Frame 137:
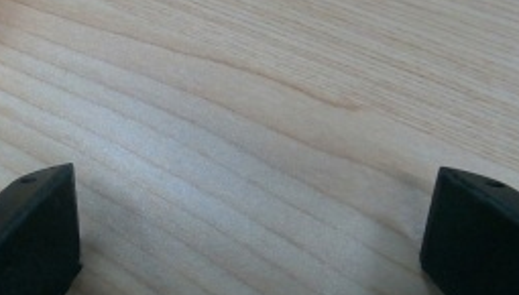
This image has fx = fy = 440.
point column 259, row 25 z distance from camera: 138 mm.
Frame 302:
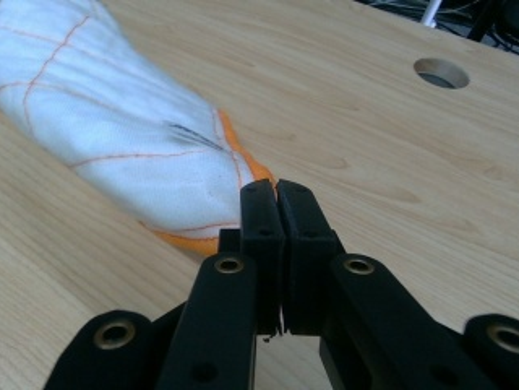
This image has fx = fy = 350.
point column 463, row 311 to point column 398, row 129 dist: 141 mm.
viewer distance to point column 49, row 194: 204 mm.
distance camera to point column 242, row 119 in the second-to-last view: 120 mm.
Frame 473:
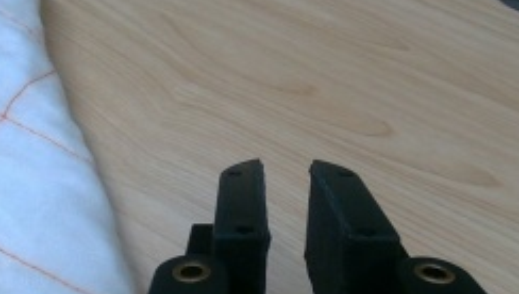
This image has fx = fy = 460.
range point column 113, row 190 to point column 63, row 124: 36 mm.
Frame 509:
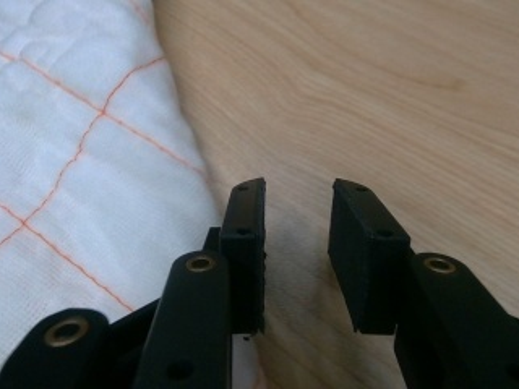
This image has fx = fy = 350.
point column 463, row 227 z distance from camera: 115 mm.
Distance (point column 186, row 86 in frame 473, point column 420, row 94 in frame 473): 116 mm.
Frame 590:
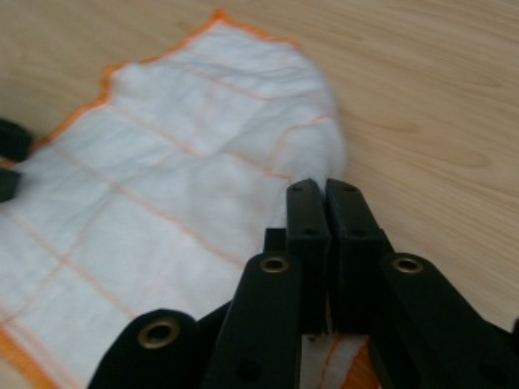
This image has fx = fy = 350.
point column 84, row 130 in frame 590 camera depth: 239 mm.
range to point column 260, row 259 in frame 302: 79 mm.
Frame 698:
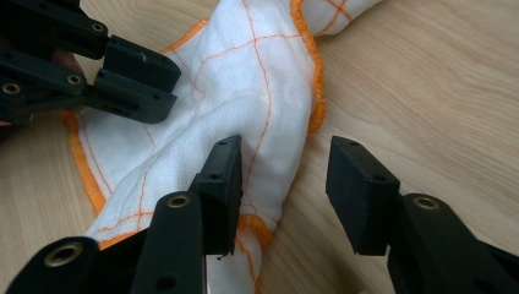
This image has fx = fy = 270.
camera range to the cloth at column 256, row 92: 115 mm.
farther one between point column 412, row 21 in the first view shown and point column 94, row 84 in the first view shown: Point column 412, row 21 in the first view shown.
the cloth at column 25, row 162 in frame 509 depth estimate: 126 mm.
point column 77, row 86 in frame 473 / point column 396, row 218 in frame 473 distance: 158 mm.
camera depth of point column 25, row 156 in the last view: 177 mm.
